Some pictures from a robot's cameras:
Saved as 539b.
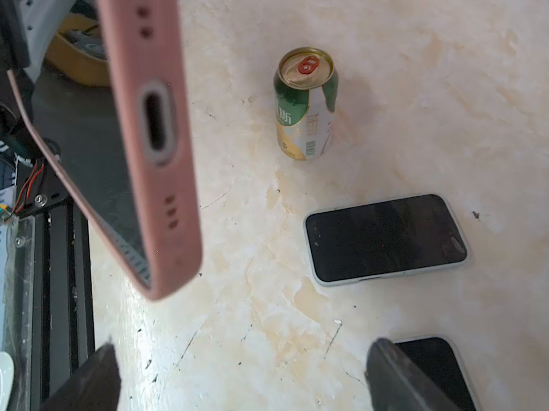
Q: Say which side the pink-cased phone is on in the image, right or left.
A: Left.
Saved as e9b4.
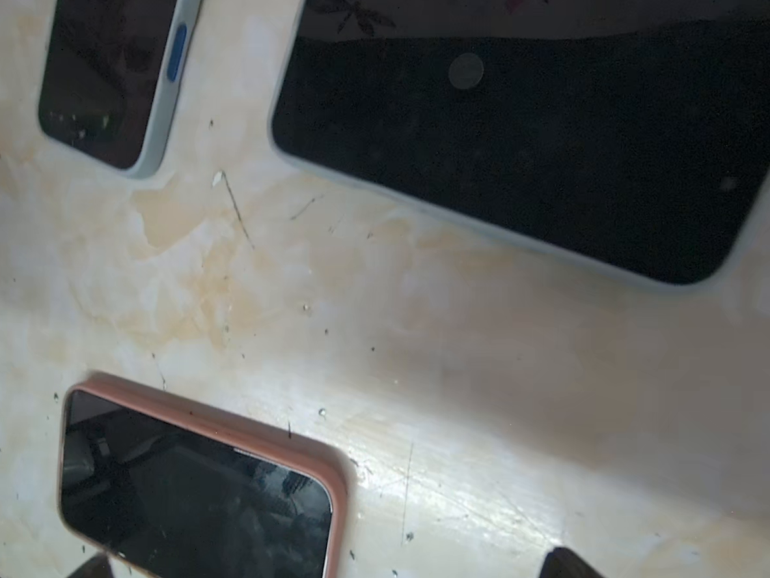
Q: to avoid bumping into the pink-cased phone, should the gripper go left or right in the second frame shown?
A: Right.
